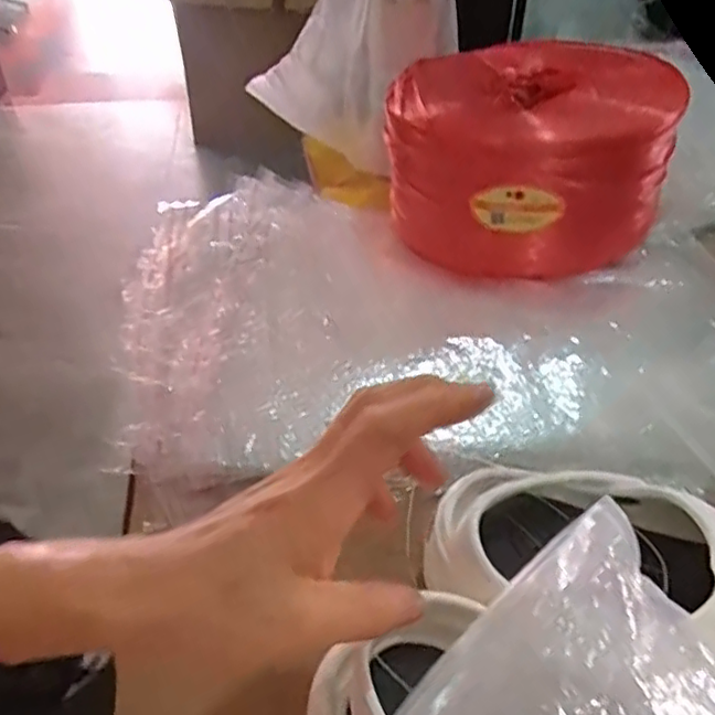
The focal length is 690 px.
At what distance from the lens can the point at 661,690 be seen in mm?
231

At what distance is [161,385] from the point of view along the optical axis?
48.5cm

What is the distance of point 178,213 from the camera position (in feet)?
2.10

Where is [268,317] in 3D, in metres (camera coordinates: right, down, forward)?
(-0.067, -0.031, 0.522)

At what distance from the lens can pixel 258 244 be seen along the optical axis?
0.59m

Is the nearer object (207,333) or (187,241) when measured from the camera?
(207,333)

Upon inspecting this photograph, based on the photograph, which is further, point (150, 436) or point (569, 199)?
point (569, 199)

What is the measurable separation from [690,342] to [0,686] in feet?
1.53

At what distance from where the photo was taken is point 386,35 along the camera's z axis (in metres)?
0.73

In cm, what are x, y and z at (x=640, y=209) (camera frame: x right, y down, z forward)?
(26.2, -13.8, 64.2)

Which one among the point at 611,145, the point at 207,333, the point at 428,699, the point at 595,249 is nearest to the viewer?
the point at 428,699

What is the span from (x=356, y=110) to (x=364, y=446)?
640mm

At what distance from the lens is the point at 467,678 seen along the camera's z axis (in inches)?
9.30

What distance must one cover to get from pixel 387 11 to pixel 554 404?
479mm

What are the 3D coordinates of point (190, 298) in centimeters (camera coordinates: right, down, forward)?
(-13.1, -4.6, 53.7)

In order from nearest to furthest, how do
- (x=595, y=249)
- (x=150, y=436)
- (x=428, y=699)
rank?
(x=428, y=699)
(x=150, y=436)
(x=595, y=249)

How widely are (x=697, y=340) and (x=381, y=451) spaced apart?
0.36 metres

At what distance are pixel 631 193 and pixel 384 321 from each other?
25.6 cm

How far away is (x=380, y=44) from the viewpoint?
74.4 centimetres

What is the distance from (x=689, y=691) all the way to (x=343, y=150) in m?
0.71

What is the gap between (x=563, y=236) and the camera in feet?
2.07

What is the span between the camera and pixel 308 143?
2.673ft

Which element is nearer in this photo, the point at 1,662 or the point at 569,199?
the point at 1,662
